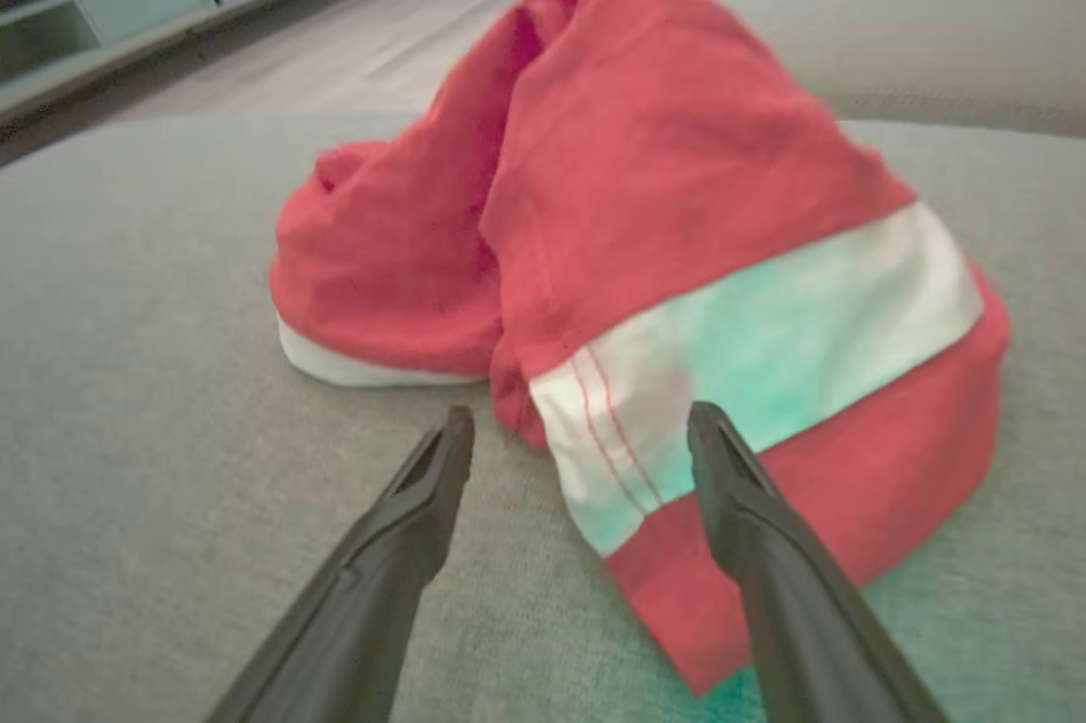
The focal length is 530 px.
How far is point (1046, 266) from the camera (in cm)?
17.8
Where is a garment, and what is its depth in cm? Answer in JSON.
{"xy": [628, 242], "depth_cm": 11.4}
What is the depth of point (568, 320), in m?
0.12
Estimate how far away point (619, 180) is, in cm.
11.5
